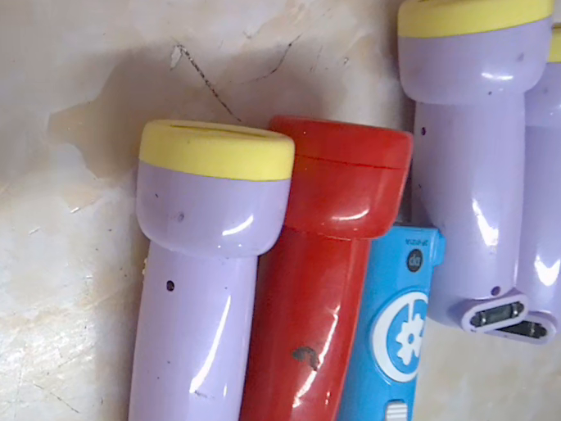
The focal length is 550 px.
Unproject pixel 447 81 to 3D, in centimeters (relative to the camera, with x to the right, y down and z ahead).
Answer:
(5.3, -4.1, 21.8)

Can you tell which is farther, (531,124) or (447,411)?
(447,411)

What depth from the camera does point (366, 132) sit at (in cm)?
18.3

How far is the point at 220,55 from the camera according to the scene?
19.3 centimetres

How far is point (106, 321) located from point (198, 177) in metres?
0.067

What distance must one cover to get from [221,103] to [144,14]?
4.0 cm

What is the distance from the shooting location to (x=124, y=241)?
0.182m

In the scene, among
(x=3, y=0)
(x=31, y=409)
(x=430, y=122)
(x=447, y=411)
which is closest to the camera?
(x=3, y=0)

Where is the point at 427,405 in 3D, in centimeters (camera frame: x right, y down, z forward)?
(6.6, 9.0, 29.8)

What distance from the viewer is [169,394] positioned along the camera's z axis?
0.166 m

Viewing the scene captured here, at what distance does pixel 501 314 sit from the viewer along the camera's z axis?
0.249 meters

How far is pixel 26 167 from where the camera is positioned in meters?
0.156

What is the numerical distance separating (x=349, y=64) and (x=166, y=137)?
3.91 inches

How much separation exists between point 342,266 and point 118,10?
105mm

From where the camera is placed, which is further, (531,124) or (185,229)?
(531,124)

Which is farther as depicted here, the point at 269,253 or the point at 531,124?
the point at 531,124

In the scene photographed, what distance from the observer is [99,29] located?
16.5 centimetres

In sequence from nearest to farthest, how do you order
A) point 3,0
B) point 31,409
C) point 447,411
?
point 3,0 < point 31,409 < point 447,411

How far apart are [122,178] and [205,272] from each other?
4.4 centimetres

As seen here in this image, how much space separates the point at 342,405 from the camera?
22.0cm

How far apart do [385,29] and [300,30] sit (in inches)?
1.59

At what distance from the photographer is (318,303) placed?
19.2 cm

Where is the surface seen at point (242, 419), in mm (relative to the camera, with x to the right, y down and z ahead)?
(-14, 70, 199)
